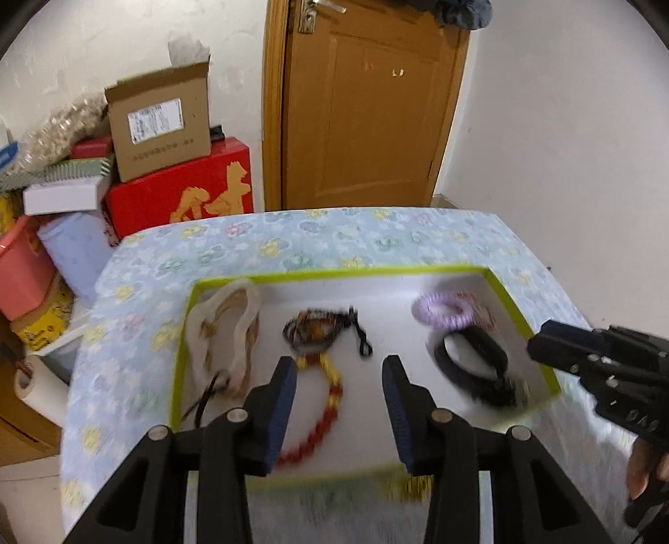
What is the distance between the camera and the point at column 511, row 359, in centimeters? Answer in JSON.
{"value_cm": 20.5}

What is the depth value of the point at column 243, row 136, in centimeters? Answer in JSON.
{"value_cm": 75.1}

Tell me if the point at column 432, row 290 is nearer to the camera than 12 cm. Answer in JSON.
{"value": false}

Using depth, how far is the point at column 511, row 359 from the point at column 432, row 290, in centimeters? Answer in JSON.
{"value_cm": 10.4}

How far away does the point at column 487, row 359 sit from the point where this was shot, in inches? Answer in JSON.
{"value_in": 7.7}

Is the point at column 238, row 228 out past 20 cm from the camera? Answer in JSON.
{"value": true}

